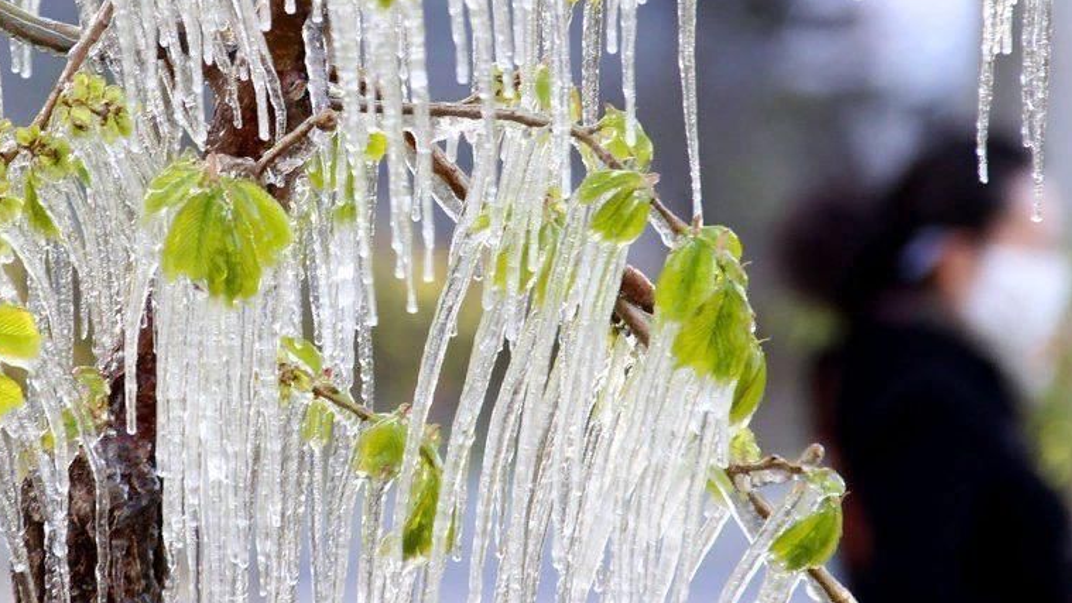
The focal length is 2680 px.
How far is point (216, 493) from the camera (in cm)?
107.6
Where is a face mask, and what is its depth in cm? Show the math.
Pixel: (1019, 309)
Edge pixels: (1017, 247), (1023, 394)
Apparent size = sqrt((1023 - 1017)**2 + (394 - 247)**2) = 147 px
Actual size ~ 13.5 cm
Distance from the camera = focal length * actual size / apparent size = 2680 * 13.5 / 147 = 246.1 cm
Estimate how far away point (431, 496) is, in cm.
109.8
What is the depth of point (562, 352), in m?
1.082
